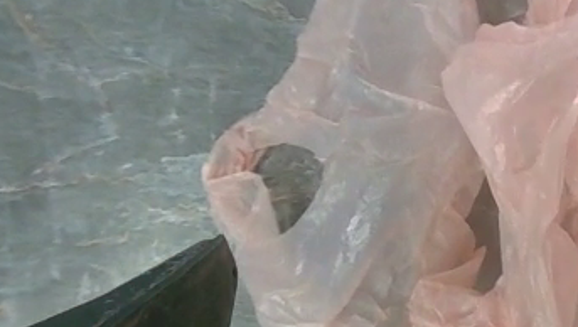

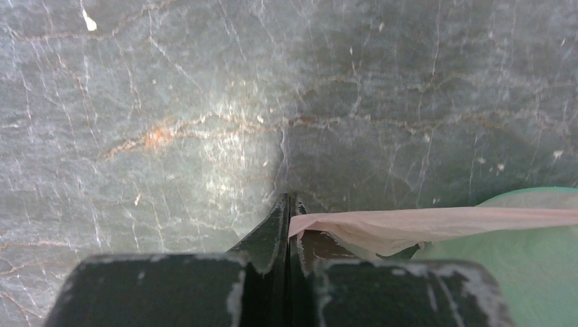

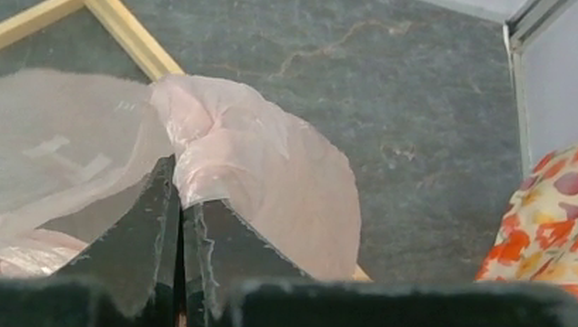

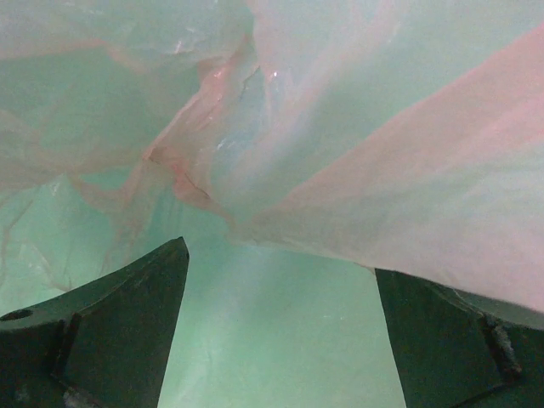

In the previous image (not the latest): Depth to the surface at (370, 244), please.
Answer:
~0.617 metres
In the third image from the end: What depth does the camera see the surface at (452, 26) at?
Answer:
~0.125 metres
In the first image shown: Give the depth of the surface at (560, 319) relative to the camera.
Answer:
~0.204 metres
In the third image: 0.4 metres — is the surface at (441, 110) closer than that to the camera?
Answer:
No
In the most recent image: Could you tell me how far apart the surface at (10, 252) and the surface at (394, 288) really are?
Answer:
~0.148 metres
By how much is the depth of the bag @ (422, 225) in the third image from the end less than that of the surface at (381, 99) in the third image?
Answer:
0.547 metres
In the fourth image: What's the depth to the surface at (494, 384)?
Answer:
~0.063 metres
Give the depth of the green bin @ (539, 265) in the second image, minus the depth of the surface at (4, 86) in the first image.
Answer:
-0.195 metres
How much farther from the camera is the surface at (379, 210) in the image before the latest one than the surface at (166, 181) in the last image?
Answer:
0.489 metres
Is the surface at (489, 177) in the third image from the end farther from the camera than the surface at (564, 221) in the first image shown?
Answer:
No
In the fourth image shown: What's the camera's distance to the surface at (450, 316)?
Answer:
~0.080 metres
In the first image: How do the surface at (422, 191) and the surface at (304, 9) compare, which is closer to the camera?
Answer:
The surface at (422, 191)
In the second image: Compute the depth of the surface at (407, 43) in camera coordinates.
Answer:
~0.128 metres
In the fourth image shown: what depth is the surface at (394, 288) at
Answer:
~0.120 metres
